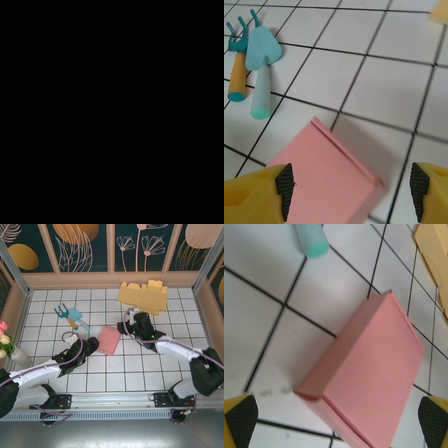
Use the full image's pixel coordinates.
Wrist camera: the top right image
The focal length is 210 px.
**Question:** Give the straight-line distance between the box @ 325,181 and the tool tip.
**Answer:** The gap is 12.4 cm.

